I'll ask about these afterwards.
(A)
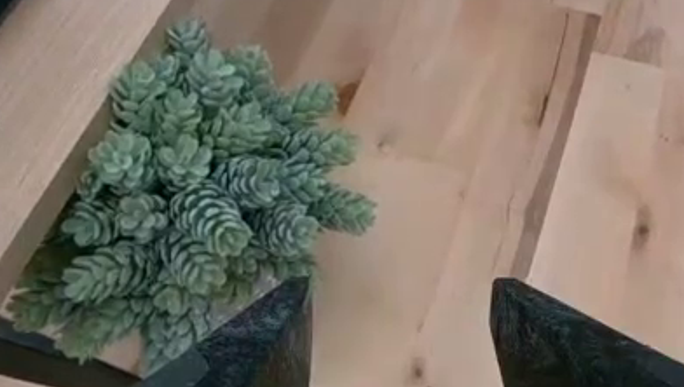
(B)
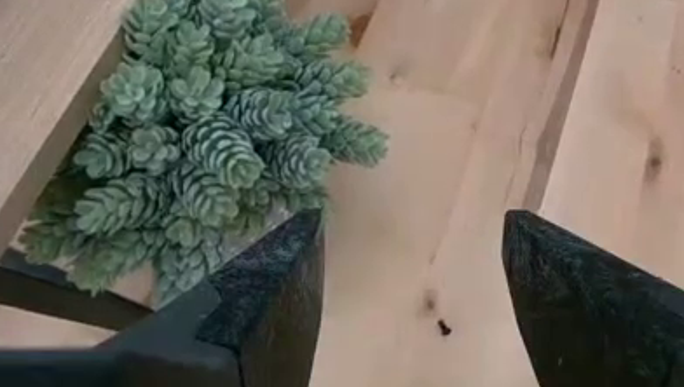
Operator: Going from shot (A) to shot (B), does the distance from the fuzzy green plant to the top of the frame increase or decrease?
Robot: Decrease.
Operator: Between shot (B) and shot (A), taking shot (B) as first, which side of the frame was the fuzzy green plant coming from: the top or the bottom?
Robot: The top.
